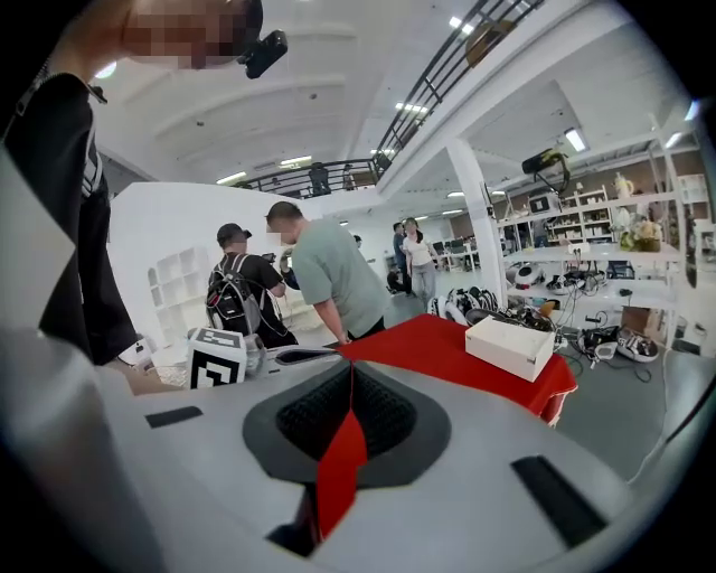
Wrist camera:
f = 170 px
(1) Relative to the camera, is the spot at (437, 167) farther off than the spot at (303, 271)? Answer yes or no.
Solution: Yes.
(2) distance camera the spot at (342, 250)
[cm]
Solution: Approximately 102 cm.
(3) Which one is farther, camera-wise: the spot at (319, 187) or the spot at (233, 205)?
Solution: The spot at (319, 187).
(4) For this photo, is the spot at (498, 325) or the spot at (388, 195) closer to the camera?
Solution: The spot at (498, 325).
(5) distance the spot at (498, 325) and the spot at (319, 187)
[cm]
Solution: Approximately 464 cm.
